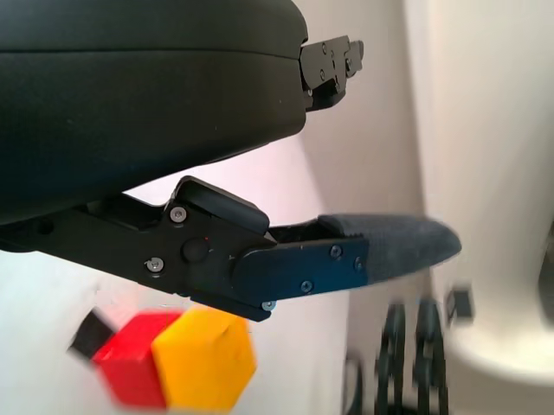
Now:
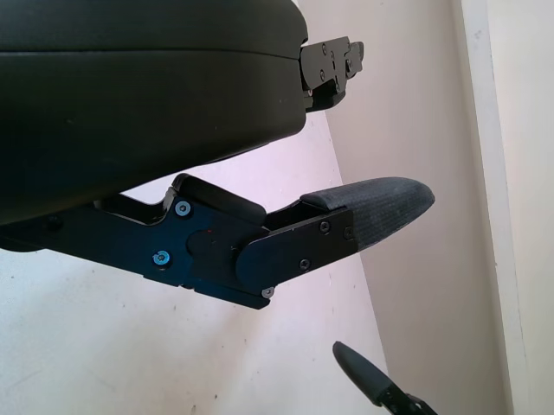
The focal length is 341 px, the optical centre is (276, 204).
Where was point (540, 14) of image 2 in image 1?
out of view
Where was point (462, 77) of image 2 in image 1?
out of view
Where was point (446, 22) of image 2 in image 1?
out of view
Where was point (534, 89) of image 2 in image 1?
out of view
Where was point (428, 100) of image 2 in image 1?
out of view
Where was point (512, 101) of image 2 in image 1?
out of view
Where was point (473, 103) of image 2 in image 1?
out of view
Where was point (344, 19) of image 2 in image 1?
out of view
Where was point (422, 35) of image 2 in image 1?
out of view
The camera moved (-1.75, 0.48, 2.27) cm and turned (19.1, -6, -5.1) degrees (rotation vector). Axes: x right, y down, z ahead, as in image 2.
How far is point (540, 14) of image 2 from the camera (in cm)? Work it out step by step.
Same point in image 1: out of view, so can't triangulate
Estimated depth ≈ 57.8 cm
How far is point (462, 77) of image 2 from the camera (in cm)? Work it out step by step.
Same point in image 1: out of view, so can't triangulate
Estimated depth ≈ 54.0 cm
